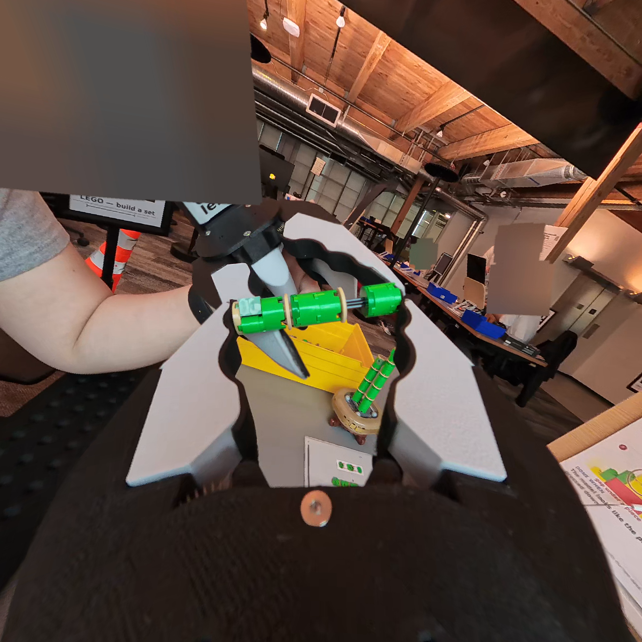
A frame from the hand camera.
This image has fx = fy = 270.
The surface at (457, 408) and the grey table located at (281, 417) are 0.427 metres apart.
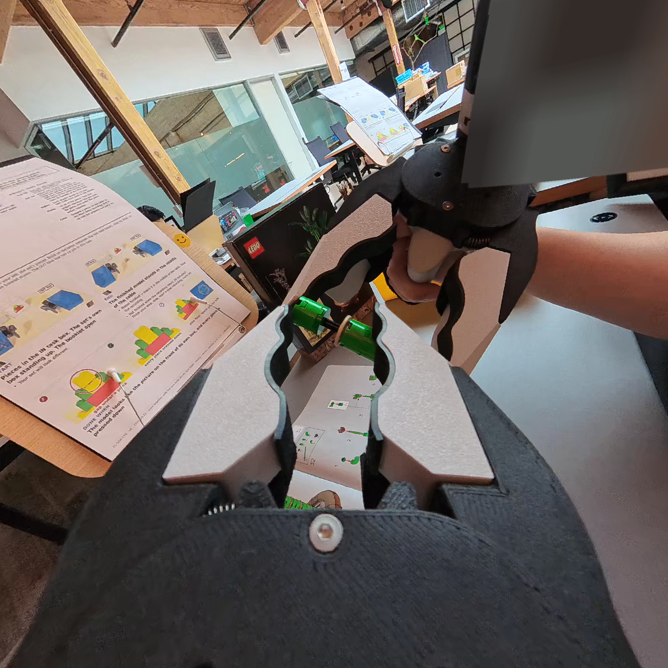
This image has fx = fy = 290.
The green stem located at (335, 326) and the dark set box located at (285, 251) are 0.359 metres apart.
